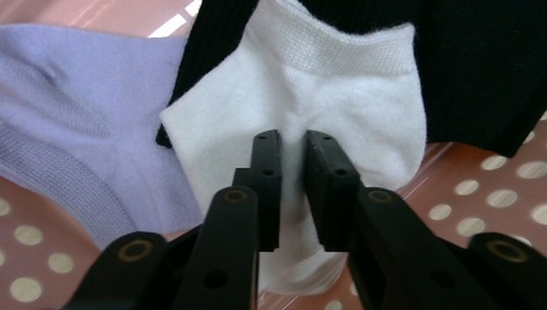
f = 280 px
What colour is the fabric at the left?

Lilac

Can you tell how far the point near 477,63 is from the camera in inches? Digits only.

4.0

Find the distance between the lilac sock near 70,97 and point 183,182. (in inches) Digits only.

2.2

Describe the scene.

A black two-fingered gripper is positioned over a white sock. Lilac and black fabric items lie beside it. They rest on a shiny pinkish-orange surface with rows of pale round spots.

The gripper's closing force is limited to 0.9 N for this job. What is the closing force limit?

The closing force limit is 0.9 N.

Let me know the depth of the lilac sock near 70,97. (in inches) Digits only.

4.3

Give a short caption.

Gripper reaching for laundry

